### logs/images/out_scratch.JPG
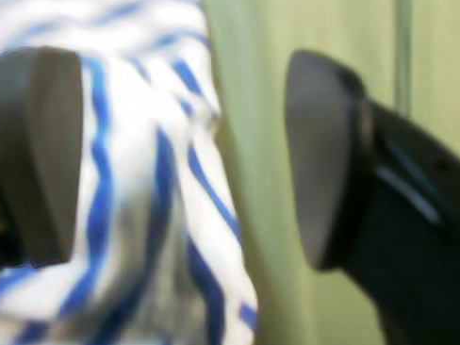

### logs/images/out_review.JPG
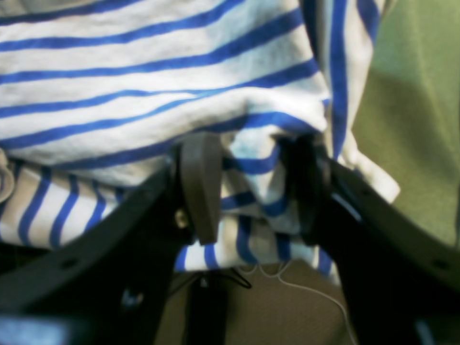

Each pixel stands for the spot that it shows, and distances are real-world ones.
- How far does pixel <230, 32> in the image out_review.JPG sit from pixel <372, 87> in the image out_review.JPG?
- It comes to 84 mm.
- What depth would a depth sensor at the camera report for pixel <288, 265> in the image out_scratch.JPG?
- That's 182 mm.
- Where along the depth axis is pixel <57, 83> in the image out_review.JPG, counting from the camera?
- That's 149 mm.
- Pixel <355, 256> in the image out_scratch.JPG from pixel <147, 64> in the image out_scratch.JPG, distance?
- About 122 mm, straight-line.
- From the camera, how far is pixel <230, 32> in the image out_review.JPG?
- Its depth is about 112 mm.
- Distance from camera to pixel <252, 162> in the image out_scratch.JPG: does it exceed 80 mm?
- Yes
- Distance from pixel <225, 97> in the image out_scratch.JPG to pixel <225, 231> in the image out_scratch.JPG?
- 56 mm
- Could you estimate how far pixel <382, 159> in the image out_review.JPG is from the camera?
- It's about 134 mm away.
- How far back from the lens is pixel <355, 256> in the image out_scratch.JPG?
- 94 mm from the camera.
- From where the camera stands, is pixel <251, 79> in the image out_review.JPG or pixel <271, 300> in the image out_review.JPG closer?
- Pixel <251, 79> in the image out_review.JPG is in front.
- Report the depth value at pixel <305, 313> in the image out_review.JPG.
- The camera is 779 mm from pixel <305, 313> in the image out_review.JPG.
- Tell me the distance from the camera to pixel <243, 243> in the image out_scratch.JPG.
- The depth is 182 mm.
